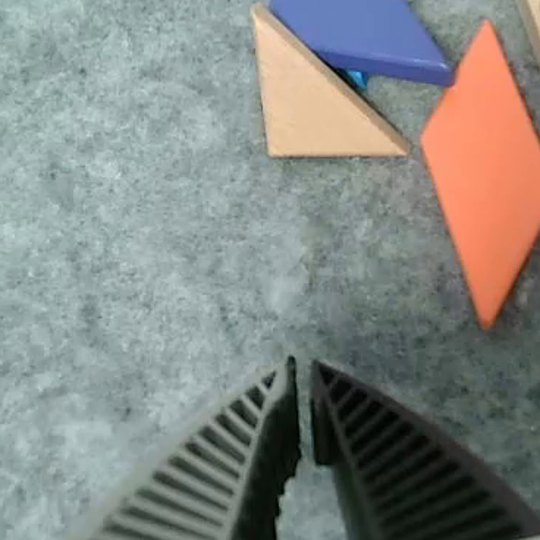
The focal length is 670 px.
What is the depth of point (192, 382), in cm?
14.4
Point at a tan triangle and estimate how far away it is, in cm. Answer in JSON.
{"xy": [314, 107], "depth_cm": 14.7}
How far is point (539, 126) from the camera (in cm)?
15.2
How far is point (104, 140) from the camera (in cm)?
16.2
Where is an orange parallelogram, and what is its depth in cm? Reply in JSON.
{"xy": [490, 191], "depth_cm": 14.0}
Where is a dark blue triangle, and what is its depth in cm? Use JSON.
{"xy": [352, 0], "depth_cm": 15.6}
